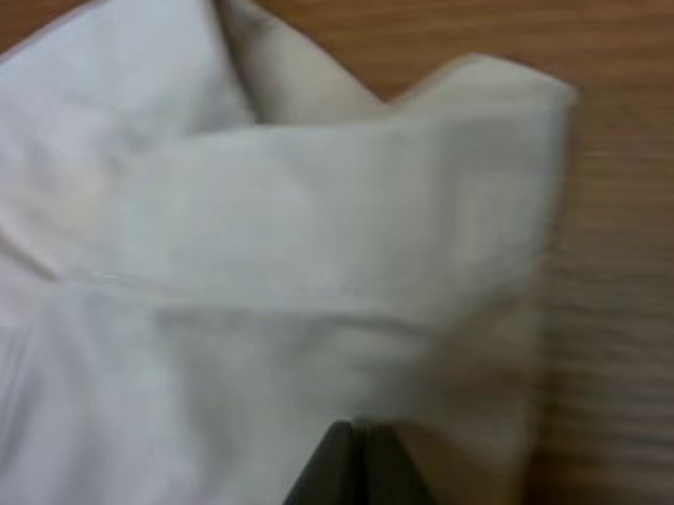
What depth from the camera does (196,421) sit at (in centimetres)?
12.6

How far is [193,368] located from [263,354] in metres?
0.017

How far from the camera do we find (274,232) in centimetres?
13.3

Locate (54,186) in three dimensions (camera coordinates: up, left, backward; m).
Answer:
(0.019, 0.079, -0.160)

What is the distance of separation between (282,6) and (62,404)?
12.4cm

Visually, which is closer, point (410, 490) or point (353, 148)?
point (410, 490)

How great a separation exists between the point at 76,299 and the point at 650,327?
0.440 ft

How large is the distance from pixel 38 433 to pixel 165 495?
1.55 inches

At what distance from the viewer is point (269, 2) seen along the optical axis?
0.547ft

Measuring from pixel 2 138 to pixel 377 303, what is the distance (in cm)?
12.7

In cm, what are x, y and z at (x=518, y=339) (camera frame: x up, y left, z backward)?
(-1.8, -3.7, -11.3)

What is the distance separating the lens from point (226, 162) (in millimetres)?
141

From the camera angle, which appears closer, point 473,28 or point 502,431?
point 502,431

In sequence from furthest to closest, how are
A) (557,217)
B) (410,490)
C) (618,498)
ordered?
(557,217) → (618,498) → (410,490)

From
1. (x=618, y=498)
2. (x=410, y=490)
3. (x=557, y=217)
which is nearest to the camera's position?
(x=410, y=490)

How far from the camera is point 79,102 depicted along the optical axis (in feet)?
0.522

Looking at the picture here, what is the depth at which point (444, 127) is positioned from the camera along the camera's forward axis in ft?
0.422

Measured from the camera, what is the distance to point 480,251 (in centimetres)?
12.0

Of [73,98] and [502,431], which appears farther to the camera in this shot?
[73,98]

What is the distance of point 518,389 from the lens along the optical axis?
110 mm

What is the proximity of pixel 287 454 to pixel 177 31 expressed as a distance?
11.1cm

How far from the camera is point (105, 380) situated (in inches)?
5.35

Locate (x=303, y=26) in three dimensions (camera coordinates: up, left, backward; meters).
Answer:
(0.065, 0.009, -0.160)
